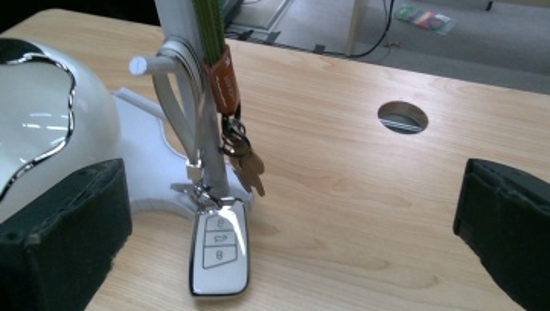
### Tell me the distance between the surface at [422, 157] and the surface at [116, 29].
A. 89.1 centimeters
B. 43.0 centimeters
B

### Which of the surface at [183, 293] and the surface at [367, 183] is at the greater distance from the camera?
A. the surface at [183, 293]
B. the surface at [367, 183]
B

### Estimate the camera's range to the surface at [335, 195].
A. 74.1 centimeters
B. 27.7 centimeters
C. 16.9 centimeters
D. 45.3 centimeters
B

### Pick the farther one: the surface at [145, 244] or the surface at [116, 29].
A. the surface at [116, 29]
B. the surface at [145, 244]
A

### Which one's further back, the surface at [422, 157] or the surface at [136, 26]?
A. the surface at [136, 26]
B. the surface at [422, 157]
A

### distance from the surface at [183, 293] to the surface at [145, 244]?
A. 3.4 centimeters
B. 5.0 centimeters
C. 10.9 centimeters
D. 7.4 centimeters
B

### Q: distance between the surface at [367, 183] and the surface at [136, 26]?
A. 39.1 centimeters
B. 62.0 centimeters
A

